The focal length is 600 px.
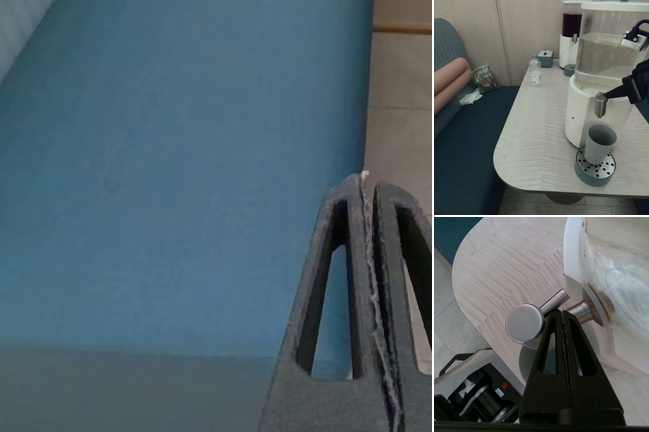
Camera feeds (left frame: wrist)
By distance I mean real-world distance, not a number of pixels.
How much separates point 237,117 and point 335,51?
0.563 ft

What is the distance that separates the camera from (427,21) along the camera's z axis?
152.3 centimetres

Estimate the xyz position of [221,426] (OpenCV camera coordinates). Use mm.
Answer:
(9, 255, 726)

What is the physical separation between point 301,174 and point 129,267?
205 millimetres

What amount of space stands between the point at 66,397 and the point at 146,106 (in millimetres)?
354

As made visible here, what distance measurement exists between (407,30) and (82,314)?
1296 mm

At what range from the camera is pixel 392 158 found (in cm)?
128.6

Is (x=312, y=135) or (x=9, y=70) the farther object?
(x=9, y=70)

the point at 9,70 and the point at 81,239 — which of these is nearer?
the point at 81,239

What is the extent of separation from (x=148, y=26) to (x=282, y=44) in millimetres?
202

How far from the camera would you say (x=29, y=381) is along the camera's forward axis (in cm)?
67.2

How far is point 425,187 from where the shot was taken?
1.224m

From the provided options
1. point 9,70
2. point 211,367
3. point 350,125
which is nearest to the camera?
point 211,367

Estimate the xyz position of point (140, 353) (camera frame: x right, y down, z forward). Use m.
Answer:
(-0.065, 0.126, 0.562)

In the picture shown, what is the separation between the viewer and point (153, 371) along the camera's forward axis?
0.595 metres

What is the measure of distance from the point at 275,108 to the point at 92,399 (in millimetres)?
396

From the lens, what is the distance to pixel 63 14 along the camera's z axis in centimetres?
92.8

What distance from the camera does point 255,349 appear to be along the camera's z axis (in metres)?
0.535

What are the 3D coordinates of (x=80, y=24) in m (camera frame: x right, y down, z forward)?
(-0.188, -0.274, 0.904)

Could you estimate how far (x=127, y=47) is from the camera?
852 mm

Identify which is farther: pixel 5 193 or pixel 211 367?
pixel 5 193

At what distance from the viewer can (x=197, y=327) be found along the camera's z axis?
0.557 metres

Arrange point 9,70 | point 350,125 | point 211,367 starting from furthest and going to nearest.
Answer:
point 9,70
point 350,125
point 211,367
